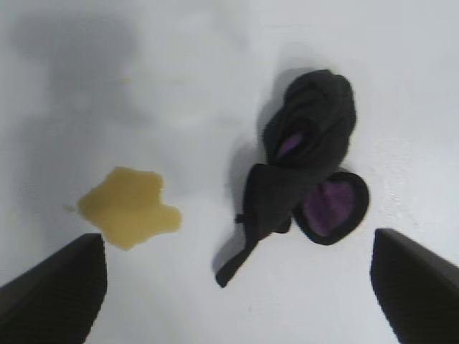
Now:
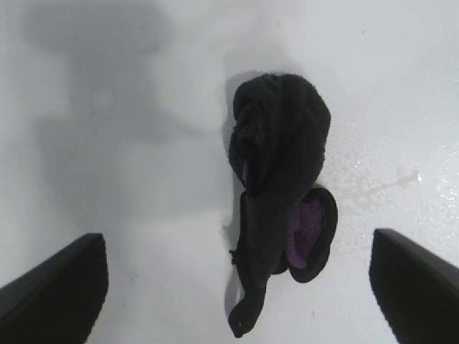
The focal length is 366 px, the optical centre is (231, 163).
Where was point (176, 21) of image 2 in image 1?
[144, 59]
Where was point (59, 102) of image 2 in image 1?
[38, 123]
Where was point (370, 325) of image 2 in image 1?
[301, 319]
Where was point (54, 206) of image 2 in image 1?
[28, 214]
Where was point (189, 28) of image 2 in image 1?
[156, 65]
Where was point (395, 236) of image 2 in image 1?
on the gripper
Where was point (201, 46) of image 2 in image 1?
[165, 81]
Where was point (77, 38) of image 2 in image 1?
[58, 68]
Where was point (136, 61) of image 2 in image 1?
[109, 90]
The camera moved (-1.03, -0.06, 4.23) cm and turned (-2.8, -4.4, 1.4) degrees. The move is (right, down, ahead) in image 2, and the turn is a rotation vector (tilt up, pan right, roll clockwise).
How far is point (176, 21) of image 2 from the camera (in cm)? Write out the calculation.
In image 1: (144, 59)
Lens distortion: small
With the camera's turn undone = (144, 59) rotated by (2.8, 4.4, -1.4) degrees = (169, 43)
Parallax in y = 43 - 21 = 22 px
Pixels from centre = 43 - 163 = -120 px
Depth = (focal length * move down - pixels from centre * move ahead) / parallax = (366 * (-0.06) - (-120) * 4.23) / 22 = (-21.96 - (-507.6)) / 22 = 485.64 / 22 = 22.1 cm
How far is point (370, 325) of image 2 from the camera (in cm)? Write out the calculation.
In image 1: (301, 319)
Lens distortion: small
With the camera's turn undone = (301, 319) rotated by (2.8, 4.4, -1.4) degrees = (333, 299)
Parallax in x = 333 - 370 = -37 px
Pixels from centre = 333 - 231 = 102 px
Depth = (focal length * move right - pixels from centre * move ahead) / parallax = (366 * (-1.03) - 102 * 4.23) / (-37) = (-376.98 - 431.46) / (-37) = -808.44 / (-37) = 21.8 cm
